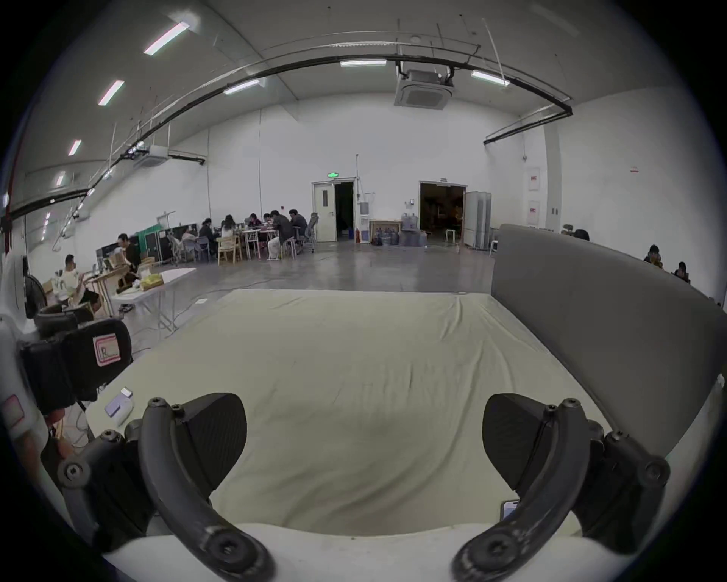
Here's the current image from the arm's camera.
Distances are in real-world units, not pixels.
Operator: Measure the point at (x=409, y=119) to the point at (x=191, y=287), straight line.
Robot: 762.1 centimeters.
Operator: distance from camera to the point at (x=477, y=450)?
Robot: 40.2 centimeters.
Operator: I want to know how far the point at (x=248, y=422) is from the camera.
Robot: 49.3 centimeters.
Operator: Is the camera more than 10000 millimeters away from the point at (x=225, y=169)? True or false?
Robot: False.
